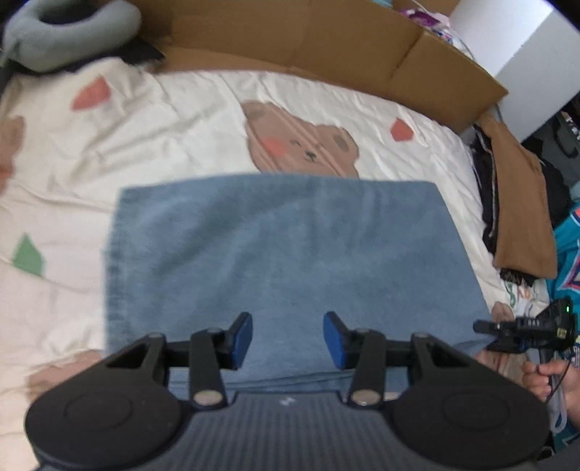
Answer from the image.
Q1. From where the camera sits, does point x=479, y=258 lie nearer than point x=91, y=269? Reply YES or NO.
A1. NO

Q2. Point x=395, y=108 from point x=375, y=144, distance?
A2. approx. 5.7 inches

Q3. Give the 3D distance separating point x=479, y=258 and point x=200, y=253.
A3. approx. 17.0 inches

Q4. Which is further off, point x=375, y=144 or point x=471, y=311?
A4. point x=375, y=144

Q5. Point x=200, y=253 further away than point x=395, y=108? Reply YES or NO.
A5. NO

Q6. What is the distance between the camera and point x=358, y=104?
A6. approx. 17.1 inches

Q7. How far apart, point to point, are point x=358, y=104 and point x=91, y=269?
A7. approx. 19.8 inches

